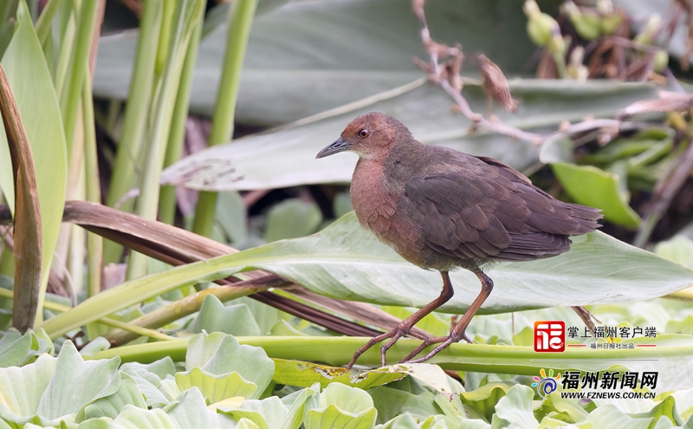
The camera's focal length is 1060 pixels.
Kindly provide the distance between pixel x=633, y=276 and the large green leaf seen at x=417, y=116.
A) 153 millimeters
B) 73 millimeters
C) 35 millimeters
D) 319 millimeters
D)
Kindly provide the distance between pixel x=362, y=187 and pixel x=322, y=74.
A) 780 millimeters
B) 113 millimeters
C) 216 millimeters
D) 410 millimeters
D)
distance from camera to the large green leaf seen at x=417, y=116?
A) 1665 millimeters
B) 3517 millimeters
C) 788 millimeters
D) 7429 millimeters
C)
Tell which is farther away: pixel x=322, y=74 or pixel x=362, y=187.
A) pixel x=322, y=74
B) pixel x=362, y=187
A)
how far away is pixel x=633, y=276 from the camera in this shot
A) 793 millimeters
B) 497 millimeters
B)
